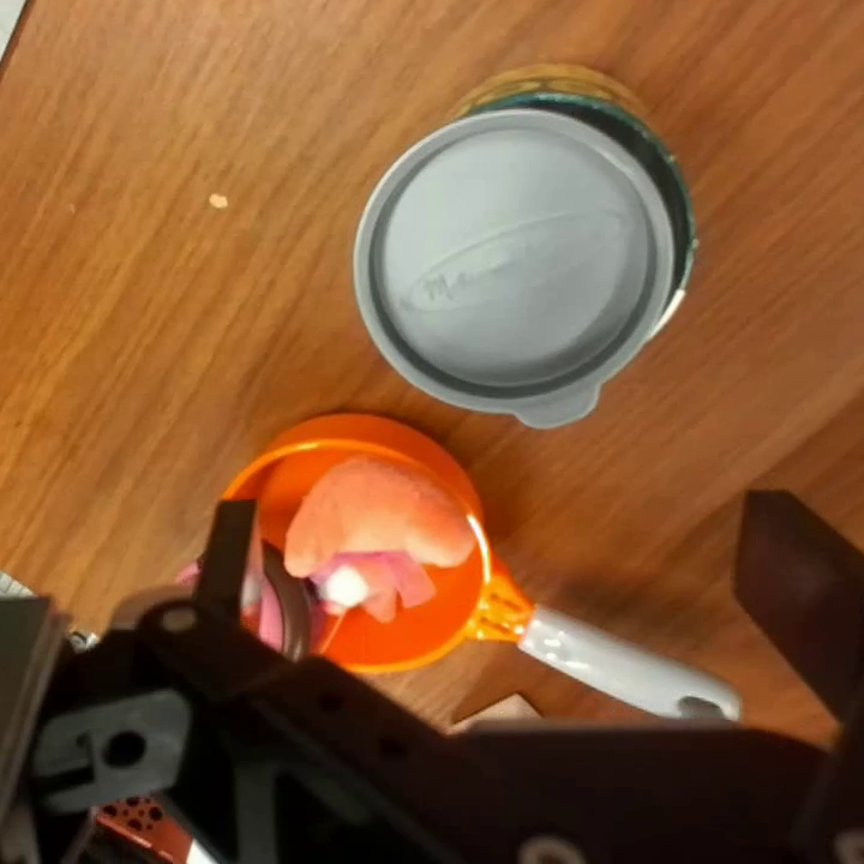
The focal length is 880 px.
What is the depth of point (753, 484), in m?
0.26
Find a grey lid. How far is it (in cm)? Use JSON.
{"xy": [514, 238], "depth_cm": 18.9}
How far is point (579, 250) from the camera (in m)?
0.19
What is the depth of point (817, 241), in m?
0.23
